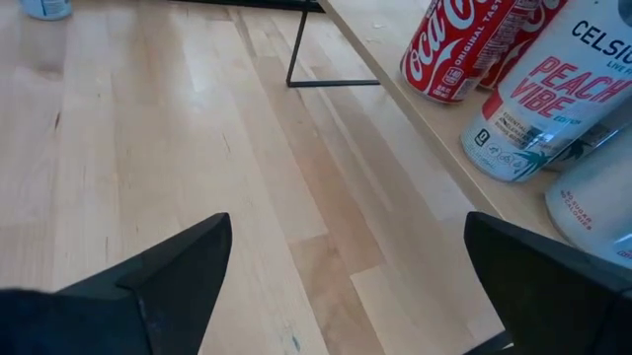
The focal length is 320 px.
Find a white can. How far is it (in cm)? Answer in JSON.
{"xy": [567, 84], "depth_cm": 17.0}
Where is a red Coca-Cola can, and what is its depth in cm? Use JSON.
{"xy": [468, 29], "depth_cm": 21.7}
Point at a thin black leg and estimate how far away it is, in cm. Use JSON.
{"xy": [310, 83], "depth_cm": 49.3}
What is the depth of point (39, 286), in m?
0.24
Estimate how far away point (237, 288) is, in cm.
27.2
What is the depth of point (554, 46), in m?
0.17
